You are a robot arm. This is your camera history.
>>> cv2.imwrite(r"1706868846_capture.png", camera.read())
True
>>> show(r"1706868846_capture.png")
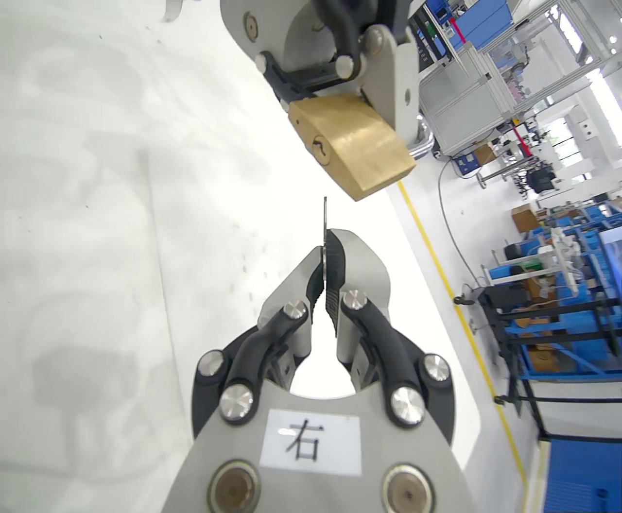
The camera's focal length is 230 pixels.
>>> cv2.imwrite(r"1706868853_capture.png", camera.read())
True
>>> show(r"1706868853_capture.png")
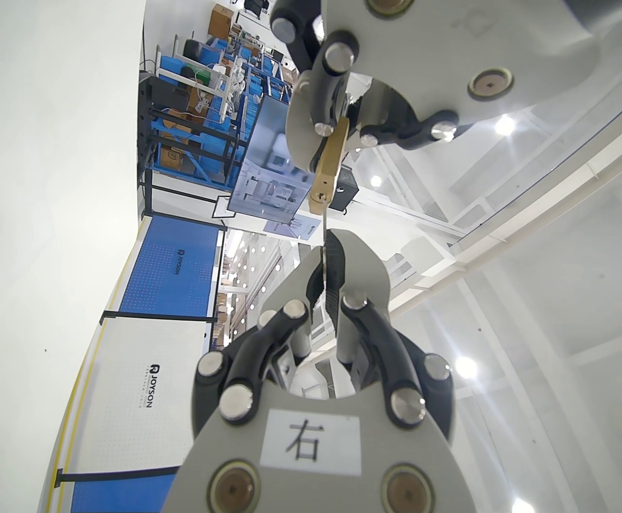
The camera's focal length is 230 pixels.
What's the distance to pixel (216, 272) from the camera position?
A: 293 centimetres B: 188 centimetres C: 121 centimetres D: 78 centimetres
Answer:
A
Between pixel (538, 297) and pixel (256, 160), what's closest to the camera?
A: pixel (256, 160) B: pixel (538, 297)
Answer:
A
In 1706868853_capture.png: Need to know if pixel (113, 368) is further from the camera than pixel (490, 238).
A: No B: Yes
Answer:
A
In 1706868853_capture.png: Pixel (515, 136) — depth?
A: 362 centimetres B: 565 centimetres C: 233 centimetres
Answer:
A
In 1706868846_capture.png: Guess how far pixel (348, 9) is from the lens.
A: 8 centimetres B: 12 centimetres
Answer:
A
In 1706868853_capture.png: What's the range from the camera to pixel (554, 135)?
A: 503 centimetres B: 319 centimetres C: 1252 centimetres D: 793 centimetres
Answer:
B
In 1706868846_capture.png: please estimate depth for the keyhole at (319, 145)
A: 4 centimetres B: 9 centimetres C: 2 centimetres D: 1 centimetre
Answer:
B
